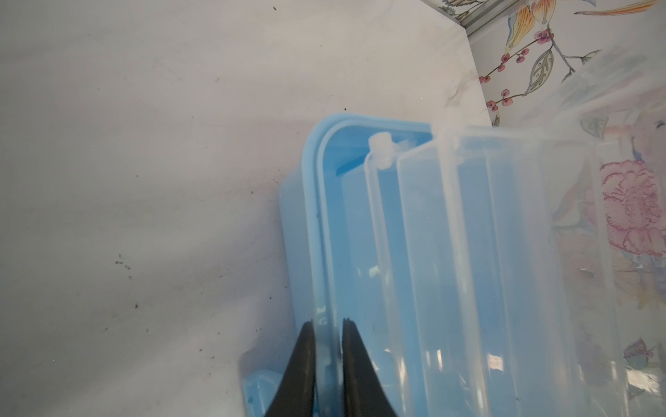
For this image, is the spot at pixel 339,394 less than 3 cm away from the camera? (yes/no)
No.
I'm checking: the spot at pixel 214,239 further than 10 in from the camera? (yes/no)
No.
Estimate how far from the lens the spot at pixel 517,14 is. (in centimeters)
Depth: 46.8 cm.
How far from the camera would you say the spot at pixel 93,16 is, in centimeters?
The spot at pixel 93,16 sits about 11.6 cm away.
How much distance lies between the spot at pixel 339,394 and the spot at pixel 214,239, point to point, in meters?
Somewhere around 0.095 m.
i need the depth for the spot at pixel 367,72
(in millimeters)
247 mm from the camera.
